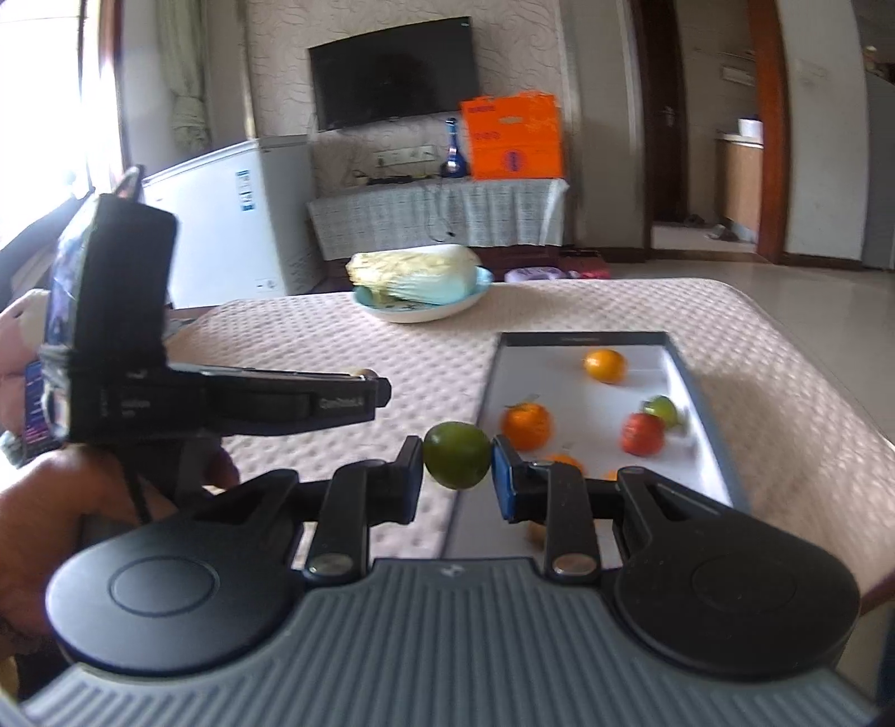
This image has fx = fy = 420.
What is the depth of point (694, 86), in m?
2.49
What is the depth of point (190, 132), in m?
1.96
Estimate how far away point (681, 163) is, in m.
2.83
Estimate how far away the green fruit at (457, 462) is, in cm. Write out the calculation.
Real size ≈ 2.1 cm
Opposite edges: (457, 421), (457, 489)
Apparent size = 489 - 421 = 68 px
Distance = focal length × real size / apparent size = 420 × 2.1 / 68 = 13.0 cm
